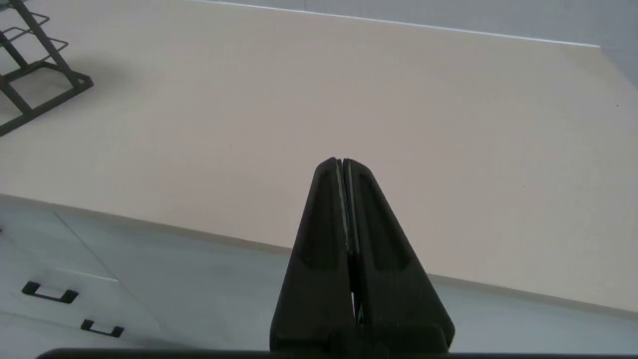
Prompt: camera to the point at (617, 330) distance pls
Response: 0.349 meters

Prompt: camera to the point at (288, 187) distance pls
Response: 0.399 meters

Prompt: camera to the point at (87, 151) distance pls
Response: 0.423 meters

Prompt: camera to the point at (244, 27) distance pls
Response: 0.687 meters

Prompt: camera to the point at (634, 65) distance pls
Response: 0.700 meters

